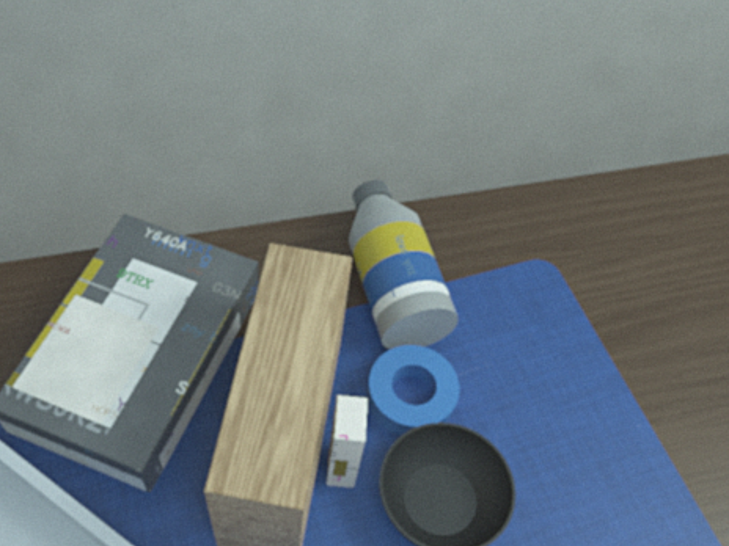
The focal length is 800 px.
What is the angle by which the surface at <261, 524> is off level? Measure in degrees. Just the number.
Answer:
90
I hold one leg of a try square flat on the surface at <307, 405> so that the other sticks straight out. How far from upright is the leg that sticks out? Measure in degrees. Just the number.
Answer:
0
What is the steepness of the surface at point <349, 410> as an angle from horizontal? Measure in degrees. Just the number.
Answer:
0
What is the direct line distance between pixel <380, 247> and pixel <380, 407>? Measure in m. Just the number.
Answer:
0.12
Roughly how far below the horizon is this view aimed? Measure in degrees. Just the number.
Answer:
55
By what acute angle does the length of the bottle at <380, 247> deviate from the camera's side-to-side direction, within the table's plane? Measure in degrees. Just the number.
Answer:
74
